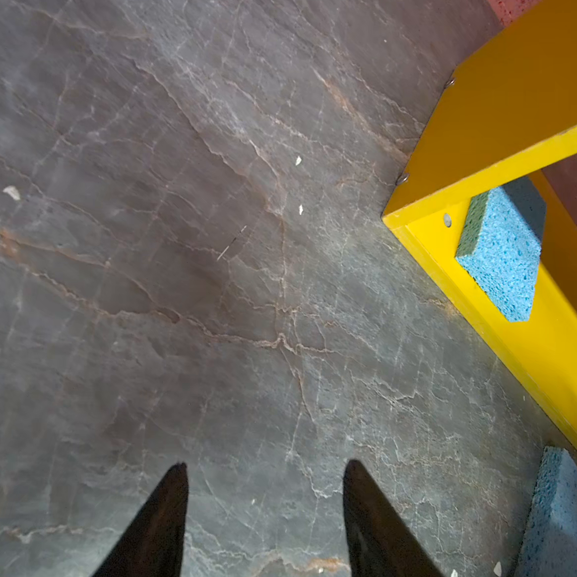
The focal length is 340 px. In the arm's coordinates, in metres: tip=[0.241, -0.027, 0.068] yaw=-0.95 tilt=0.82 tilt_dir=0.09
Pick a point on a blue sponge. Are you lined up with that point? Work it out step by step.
Blue sponge: pixel (501, 257)
Going straight down, the gripper lands at: (193, 441)
Gap right in the picture ≈ 0.222 m
Gap up in the picture ≈ 0.103 m
Picture right, in the arm's axes = (cos(yaw), sin(yaw)) = (cos(-0.95), sin(-0.95)) = (0.582, -0.813)
Picture up, in the arm's axes = (-sin(yaw), cos(yaw)) = (0.813, 0.582)
Move = gap right × picture right + gap up × picture up = 0.222 × (0.582, -0.813) + 0.103 × (0.813, 0.582) = (0.213, -0.121) m
Target = tip + move = (0.241, -0.027) + (0.213, -0.121) = (0.454, -0.148) m
Length of the move = √(0.213² + (-0.121)²) = 0.245 m
Lined up (within 0.02 m)? 0.245 ≥ 0.02, so no
